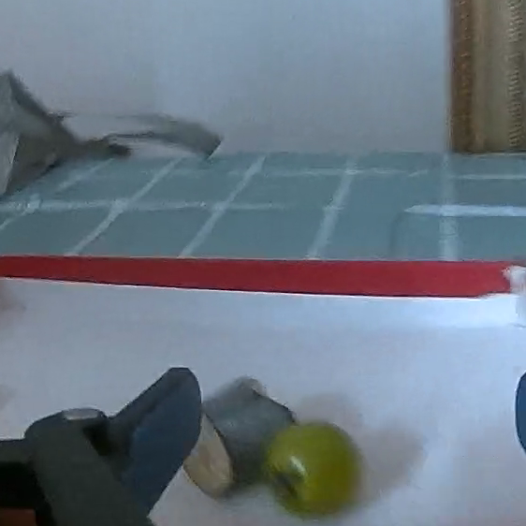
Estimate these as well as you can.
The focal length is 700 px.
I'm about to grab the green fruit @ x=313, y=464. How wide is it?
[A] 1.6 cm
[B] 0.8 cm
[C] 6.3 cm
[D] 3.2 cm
[D]
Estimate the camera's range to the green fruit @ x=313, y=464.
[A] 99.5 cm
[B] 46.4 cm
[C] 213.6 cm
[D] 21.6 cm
[D]
